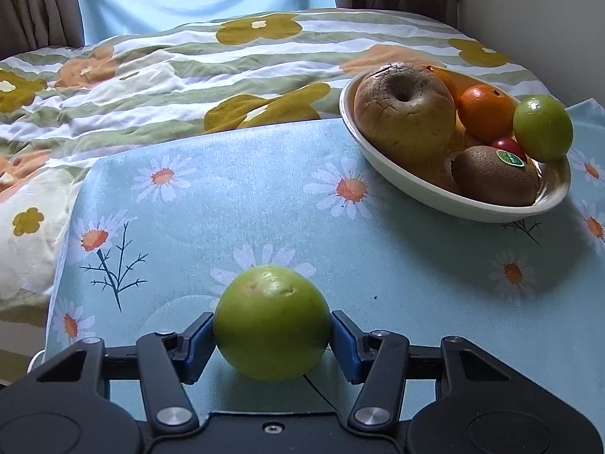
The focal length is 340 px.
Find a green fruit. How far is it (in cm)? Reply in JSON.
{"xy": [272, 324], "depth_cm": 12.3}
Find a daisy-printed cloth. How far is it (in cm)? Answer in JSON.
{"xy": [167, 222], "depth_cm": 22.7}
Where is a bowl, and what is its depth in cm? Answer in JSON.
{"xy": [554, 175], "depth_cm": 18.8}
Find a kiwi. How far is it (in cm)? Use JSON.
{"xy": [487, 179], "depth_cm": 18.1}
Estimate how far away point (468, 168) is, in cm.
19.1
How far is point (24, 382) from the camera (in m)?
0.062
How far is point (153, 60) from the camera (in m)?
0.823
